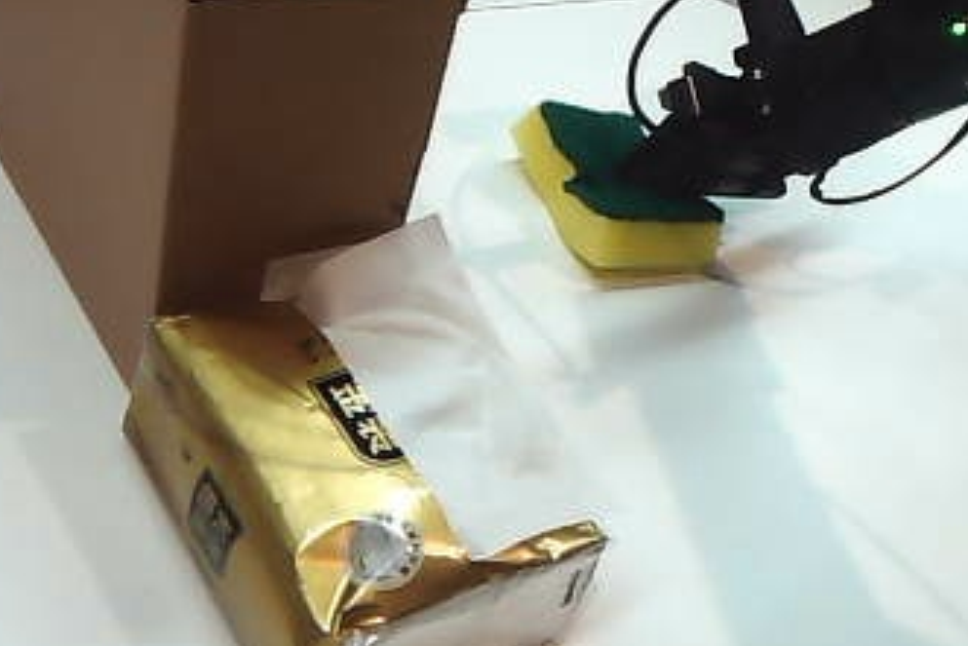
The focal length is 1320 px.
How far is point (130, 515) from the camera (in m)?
0.437
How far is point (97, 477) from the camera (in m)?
0.444
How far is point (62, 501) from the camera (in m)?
0.433
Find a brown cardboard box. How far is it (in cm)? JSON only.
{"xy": [191, 21], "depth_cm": 36.6}
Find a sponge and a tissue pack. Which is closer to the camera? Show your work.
Sponge: at (621, 226), depth ≈ 60.8 cm
Tissue pack: at (361, 606), depth ≈ 37.4 cm
Compare the depths: 37.4 < 60.8
Closer to the camera: tissue pack
